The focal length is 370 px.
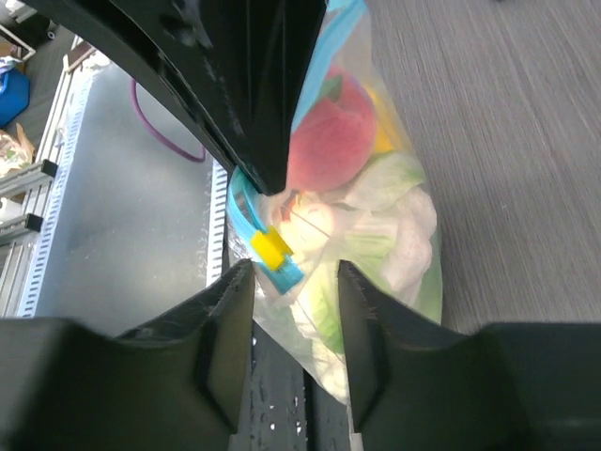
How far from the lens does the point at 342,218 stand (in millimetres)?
198

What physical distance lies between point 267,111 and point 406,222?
11.2cm

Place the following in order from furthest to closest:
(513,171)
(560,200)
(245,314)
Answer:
(513,171)
(560,200)
(245,314)

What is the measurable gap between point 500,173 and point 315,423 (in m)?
0.301

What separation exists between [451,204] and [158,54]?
1.071 feet

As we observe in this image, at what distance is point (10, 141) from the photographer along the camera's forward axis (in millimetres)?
2008

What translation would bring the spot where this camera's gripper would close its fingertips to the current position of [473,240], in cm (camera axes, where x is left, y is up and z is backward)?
(-16.6, 0.4, -19.8)

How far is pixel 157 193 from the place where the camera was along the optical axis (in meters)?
0.557

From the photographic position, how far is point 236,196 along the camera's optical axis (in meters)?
0.140

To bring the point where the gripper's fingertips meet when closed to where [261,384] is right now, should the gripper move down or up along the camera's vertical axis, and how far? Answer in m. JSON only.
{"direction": "down", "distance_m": 0.148}

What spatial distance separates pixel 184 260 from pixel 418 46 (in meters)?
0.405

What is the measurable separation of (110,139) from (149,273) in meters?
0.311

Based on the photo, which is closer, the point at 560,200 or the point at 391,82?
the point at 560,200

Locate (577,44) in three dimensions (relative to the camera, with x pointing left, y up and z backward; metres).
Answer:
(-0.282, 0.184, -0.372)

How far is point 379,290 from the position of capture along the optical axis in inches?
4.24

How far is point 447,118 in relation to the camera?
1.324ft

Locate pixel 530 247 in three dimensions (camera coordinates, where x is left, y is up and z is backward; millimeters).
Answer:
(-203, -20, -325)

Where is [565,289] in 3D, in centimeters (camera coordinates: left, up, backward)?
(-21.9, -5.4, -30.2)

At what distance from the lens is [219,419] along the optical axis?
0.085 metres

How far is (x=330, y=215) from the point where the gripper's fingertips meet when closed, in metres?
0.056

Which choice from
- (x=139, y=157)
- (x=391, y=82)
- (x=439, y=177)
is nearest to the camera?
(x=439, y=177)

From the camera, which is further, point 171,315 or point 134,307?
point 134,307

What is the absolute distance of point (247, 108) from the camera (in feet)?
0.386

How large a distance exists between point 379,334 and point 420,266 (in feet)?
0.450

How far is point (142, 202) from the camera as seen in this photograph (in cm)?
56.4

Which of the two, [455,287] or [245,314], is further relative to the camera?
[455,287]

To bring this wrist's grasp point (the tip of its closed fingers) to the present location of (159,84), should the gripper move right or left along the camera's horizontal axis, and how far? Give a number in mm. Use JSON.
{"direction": "left", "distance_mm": 42}
